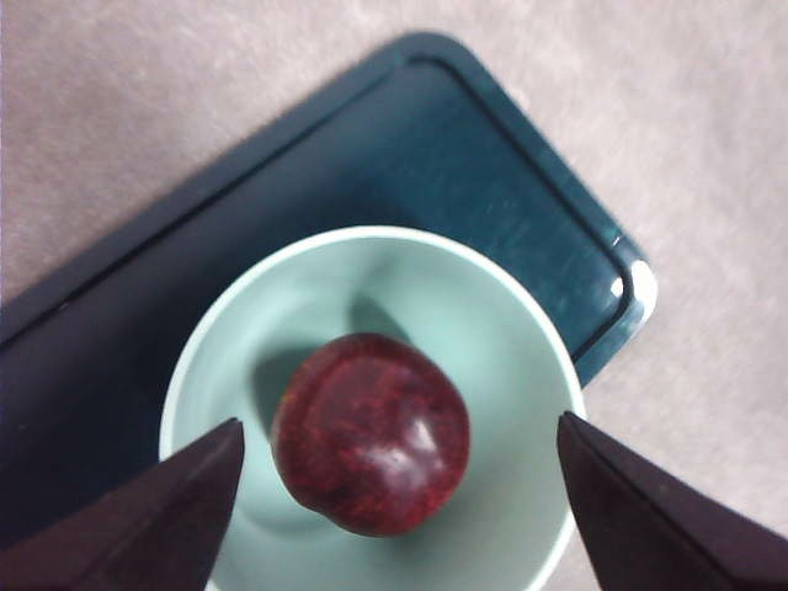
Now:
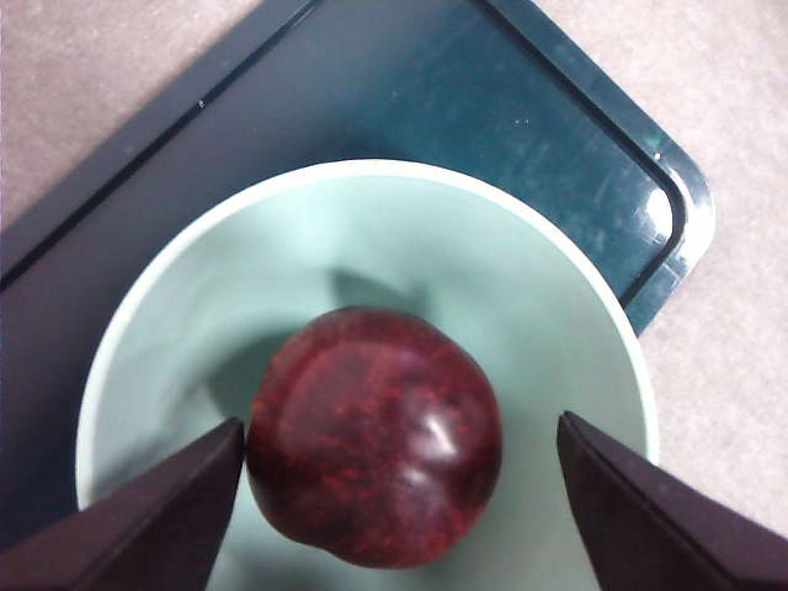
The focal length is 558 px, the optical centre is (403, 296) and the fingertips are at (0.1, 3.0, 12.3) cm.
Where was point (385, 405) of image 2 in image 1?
[389, 404]
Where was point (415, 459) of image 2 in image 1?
[406, 446]
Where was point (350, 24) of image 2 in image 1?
[383, 116]
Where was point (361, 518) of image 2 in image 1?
[361, 487]
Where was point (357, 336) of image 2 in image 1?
[371, 354]
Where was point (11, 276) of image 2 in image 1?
[96, 280]
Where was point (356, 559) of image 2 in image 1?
[349, 522]
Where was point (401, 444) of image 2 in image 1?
[398, 433]
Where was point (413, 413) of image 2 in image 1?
[408, 412]
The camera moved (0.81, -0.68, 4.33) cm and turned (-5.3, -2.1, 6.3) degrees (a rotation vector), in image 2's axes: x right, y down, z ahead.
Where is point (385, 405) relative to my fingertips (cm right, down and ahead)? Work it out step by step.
Match in image 1: (389, 404)
Lens distortion: small
Without the rotation = (389, 404) rotated by (5.3, 2.1, -6.3) degrees = (418, 351)
Parallax in y = 351 - 405 = -54 px
Pixels from centre = 351 - 296 = 55 px
Depth = (focal length * move down - pixels from centre * move ahead) / parallax = (558 * (-0.68) - 55 * 4.33) / (-54) = (-379.44 - 238.15) / (-54) = -617.59 / (-54) = 11.4 cm
Right of the camera = (x - centre x) * depth / focal length = (385 - 403) * 11.4 / 558 = -0.4 cm
Down from the camera = (y - centre y) * depth / focal length = (405 - 296) * 11.4 / 558 = 2.2 cm
From the fingertips = (right, down, depth) - fingertips = (-0.4, 2.2, 11.4) - (0.1, 3.0, 12.3) = (-0.5, -0.8, -0.9) cm
Would the fingertips close on that exact spot? maybe
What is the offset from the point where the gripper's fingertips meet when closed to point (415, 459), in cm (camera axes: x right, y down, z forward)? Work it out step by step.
Match in image 1: (406, 446)
Lens distortion: small
Without the rotation = (406, 446) rotated by (5.3, 2.1, -6.3) degrees = (440, 390)
Parallax in y = 390 - 459 = -69 px
Pixels from centre = 390 - 296 = 94 px
Depth = (focal length * move down - pixels from centre * move ahead) / parallax = (558 * (-0.68) - 94 * 4.33) / (-69) = (-379.44 - 407.02) / (-69) = -786.46 / (-69) = 11.4 cm
Right of the camera = (x - centre x) * depth / focal length = (415 - 403) * 11.4 / 558 = 0.2 cm
Down from the camera = (y - centre y) * depth / focal length = (459 - 296) * 11.4 / 558 = 3.3 cm
From the fingertips = (right, down, depth) - fingertips = (0.2, 3.3, 11.4) - (0.1, 3.0, 12.3) = (0.1, 0.3, -0.9) cm
Would the fingertips close on that exact spot? yes
